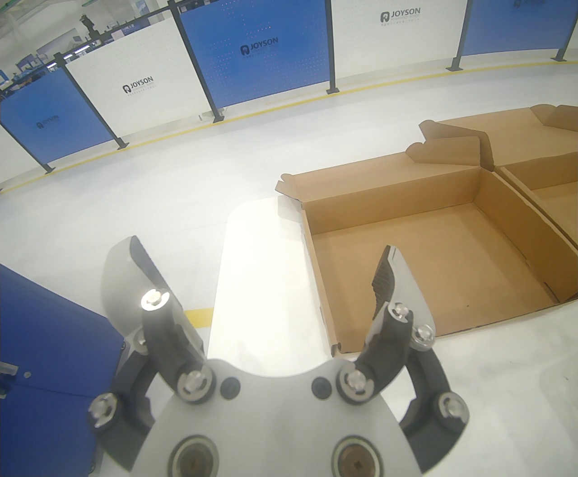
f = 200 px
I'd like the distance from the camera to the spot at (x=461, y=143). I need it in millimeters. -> 371
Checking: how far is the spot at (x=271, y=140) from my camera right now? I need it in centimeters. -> 199.9
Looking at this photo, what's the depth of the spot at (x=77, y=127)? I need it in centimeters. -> 262.1
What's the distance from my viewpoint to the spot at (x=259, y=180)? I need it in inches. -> 64.3
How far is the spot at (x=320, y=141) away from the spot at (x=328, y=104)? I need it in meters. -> 0.814
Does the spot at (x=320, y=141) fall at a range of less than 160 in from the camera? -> yes
